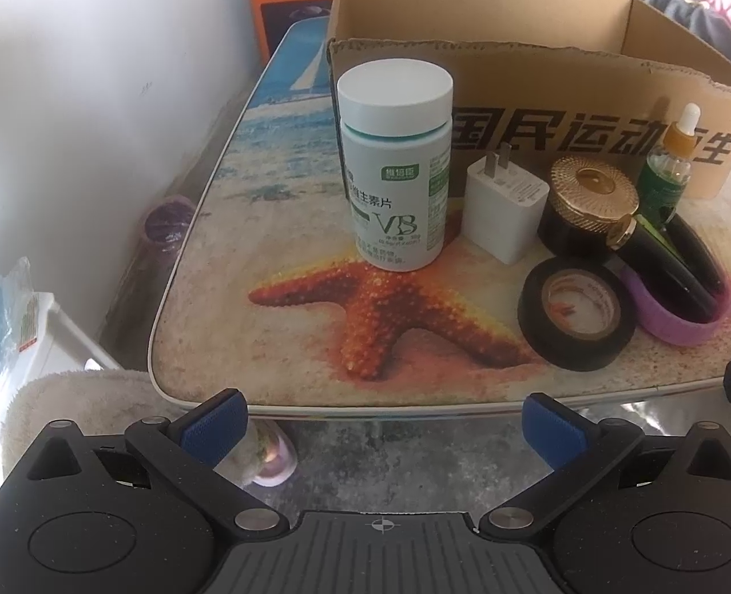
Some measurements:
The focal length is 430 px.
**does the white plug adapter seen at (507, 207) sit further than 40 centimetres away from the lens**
no

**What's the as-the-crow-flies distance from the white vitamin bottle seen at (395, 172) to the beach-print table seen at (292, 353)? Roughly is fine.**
approximately 10 centimetres

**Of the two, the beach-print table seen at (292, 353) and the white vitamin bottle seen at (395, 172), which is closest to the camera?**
the white vitamin bottle

